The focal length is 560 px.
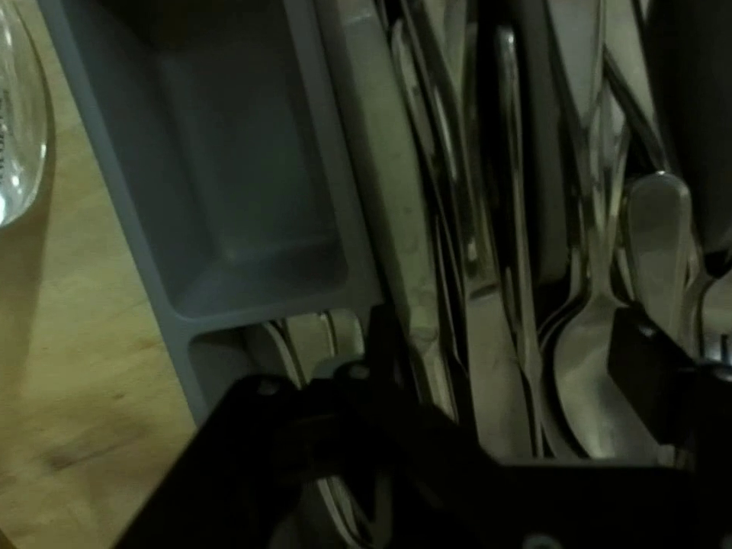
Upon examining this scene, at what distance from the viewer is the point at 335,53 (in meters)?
0.165

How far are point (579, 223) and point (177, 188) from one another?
0.463 ft

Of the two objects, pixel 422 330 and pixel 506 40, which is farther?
pixel 422 330

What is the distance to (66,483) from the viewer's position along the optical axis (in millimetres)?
264

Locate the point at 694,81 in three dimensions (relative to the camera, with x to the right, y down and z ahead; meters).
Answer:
(0.108, -0.064, 0.179)

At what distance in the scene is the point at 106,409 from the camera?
25.0 cm

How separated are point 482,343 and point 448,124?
7.6 cm

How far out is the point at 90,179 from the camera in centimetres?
21.8

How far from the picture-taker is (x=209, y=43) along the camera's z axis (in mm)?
198

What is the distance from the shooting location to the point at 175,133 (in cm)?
20.5

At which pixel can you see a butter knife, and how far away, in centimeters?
(498,373), 20.1 centimeters

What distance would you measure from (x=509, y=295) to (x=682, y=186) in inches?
2.74

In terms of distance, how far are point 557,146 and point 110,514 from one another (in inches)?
9.98

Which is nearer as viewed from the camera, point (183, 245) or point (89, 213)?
point (183, 245)

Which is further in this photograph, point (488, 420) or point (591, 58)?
point (488, 420)

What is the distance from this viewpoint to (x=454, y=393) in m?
0.208

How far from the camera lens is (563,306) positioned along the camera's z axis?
20.2cm

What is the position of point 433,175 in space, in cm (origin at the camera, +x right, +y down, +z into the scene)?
(2.1, -3.1, 17.6)
